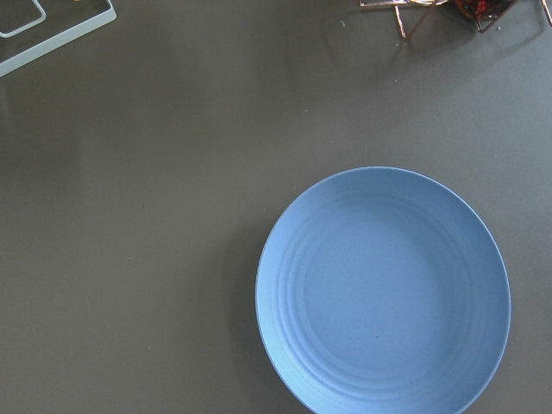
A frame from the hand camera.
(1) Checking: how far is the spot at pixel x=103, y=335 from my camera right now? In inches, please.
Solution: 13.0 in
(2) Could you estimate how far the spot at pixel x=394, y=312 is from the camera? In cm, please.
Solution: 35.9 cm
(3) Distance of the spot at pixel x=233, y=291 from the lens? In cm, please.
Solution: 35.1 cm
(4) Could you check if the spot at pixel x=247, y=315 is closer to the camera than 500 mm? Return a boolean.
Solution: True
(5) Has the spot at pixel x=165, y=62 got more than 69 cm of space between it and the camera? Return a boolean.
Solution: False
